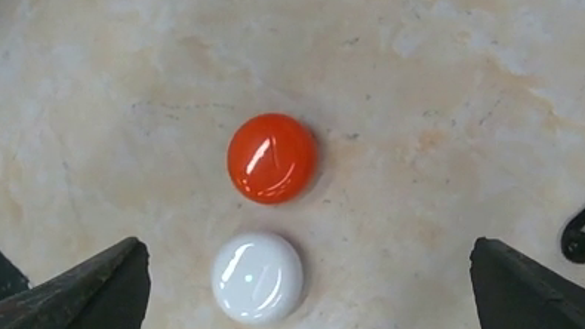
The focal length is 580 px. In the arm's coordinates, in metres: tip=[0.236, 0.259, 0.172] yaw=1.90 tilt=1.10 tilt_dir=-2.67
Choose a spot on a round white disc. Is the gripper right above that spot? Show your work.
Round white disc: at (256, 276)
Spot straight below the gripper: (399, 270)
Error right in the picture ≈ -0.070 m
Error up in the picture ≈ -0.004 m
Picture right, in the arm's axes = (cos(yaw), sin(yaw)) = (cos(1.90), sin(1.90)) = (-0.323, 0.946)
Picture up, in the arm's axes = (-sin(yaw), cos(yaw)) = (-0.946, -0.323)
Move = error right × picture right + error up × picture up = -0.070 × (-0.323, 0.946) + (-0.004) × (-0.946, -0.323) = (0.026, -0.065) m
New position = tip + move = (0.236, 0.259) + (0.026, -0.065) = (0.262, 0.194) m
Distance to move = √(0.026² + (-0.065)²) = 0.070 m
Lined up (within 0.02 m)? 0.070 ≥ 0.02, so no
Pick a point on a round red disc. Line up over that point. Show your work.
Round red disc: at (271, 157)
Spot straight below the gripper: (399, 270)
Error right in the picture ≈ -0.062 m
Error up in the picture ≈ 0.057 m
Picture right, in the arm's axes = (cos(yaw), sin(yaw)) = (cos(1.90), sin(1.90)) = (-0.323, 0.946)
Picture up, in the arm's axes = (-sin(yaw), cos(yaw)) = (-0.946, -0.323)
Move = error right × picture right + error up × picture up = -0.062 × (-0.323, 0.946) + 0.057 × (-0.946, -0.323) = (-0.034, -0.077) m
New position = tip + move = (0.236, 0.259) + (-0.034, -0.077) = (0.202, 0.182) m
Distance to move = √((-0.034)² + (-0.077)²) = 0.084 m
Already lined up (within 0.02 m)? 0.084 ≥ 0.02, so no
